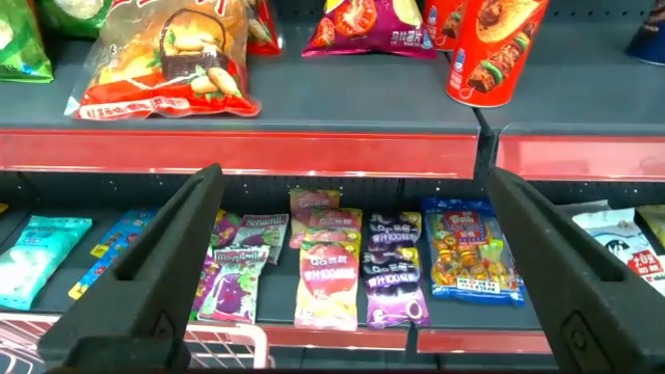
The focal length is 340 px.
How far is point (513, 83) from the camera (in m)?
0.322
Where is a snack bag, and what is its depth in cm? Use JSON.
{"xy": [364, 26], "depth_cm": 39.8}
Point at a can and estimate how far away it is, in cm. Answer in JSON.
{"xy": [502, 21], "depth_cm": 28.2}
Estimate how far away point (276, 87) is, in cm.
36.6
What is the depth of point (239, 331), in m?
0.376
